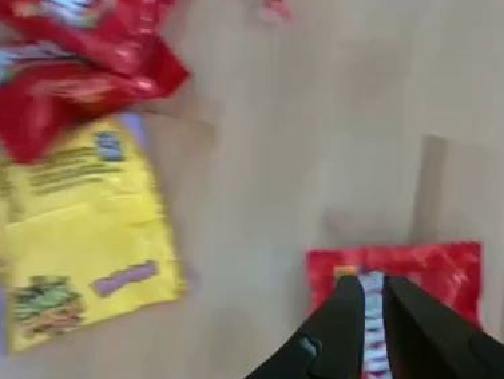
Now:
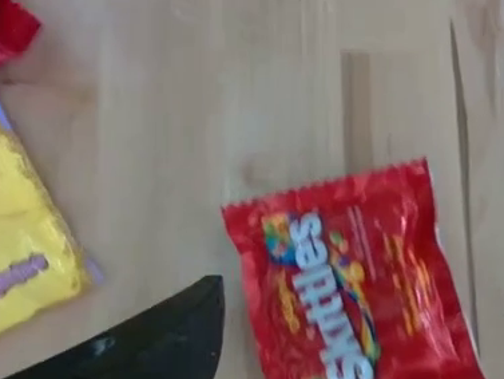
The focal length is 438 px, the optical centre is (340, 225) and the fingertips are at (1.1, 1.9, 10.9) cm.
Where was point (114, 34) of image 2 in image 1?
[243, 89]
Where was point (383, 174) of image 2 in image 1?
[443, 250]
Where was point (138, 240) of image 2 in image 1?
[228, 263]
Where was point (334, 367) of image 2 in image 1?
out of view
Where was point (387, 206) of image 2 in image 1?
[442, 276]
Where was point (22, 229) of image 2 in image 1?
[142, 238]
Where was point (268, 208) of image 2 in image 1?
[343, 260]
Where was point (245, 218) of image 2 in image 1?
[323, 265]
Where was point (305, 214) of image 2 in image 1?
[373, 271]
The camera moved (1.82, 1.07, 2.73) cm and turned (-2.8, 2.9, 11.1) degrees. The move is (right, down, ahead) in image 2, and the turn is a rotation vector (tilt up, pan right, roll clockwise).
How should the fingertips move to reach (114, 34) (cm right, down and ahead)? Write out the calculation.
Same point in image 1: (243, 89)
Lens distortion: small
Without the rotation = (243, 89) rotated by (2.8, -2.9, -11.1) degrees = (191, 87)
Parallax in x = 191 − 114 = 77 px
Pixels from centre = 191 − 340 = -149 px
Depth = (focal length × move right − pixels from centre × move ahead) / parallax = (438 × 1.82 − (-149) × 2.73) / 77 = (797.16 − (-406.77)) / 77 = 1203.93 / 77 = 15.6 cm
Right of the camera ≈ -8.2 cm
Down from the camera ≈ -6.9 cm
Offset = (right, down, depth) − fingertips = (-8.2, -6.9, 15.6) − (1.1, 1.9, 10.9) = (-9.3, -8.8, 4.7) cm
If I closed now, would that point be between the fingertips? no
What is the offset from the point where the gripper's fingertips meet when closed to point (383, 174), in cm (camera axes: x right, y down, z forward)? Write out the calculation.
Same point in image 1: (443, 250)
Lens distortion: small
Without the rotation = (443, 250) rotated by (2.8, -2.9, -11.1) degrees = (421, 211)
Parallax in x = 421 − 383 = 38 px
Pixels from centre = 421 − 340 = 81 px
Depth = (focal length × move right − pixels from centre × move ahead) / parallax = (438 × 1.82 − 81 × 2.73) / 38 = (797.16 − 221.13) / 38 = 576.03 / 38 = 15.2 cm
Right of the camera = (x − centre x) × depth / focal length = (383 − 340) × 15.2 / 438 = 1.5 cm
Down from the camera = (y − centre y) × depth / focal length = (174 − 225) × 15.2 / 438 = -1.8 cm
Offset = (right, down, depth) − fingertips = (1.5, -1.8, 15.2) − (1.1, 1.9, 10.9) = (0.4, -3.7, 4.3) cm
If I closed now, would that point be between the fingertips? no
